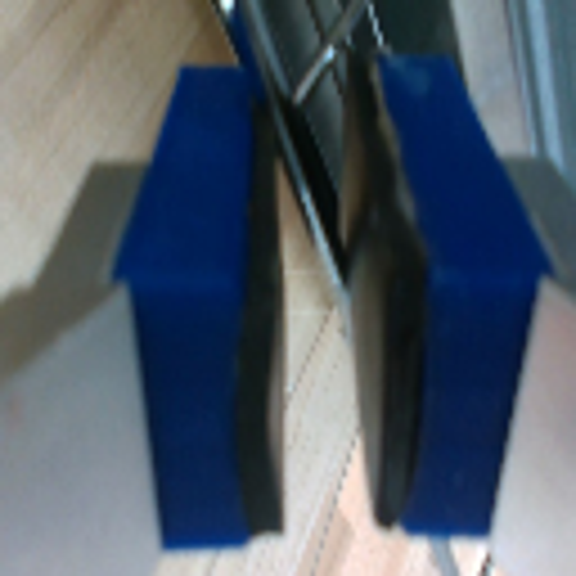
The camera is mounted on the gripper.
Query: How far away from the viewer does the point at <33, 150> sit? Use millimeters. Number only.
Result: 142
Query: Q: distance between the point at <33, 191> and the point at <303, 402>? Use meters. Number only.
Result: 0.118
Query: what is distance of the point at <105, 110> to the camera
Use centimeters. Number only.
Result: 15.4
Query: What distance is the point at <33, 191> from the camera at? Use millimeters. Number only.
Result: 143
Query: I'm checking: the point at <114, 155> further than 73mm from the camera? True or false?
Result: True.
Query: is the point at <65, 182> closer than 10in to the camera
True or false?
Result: True.
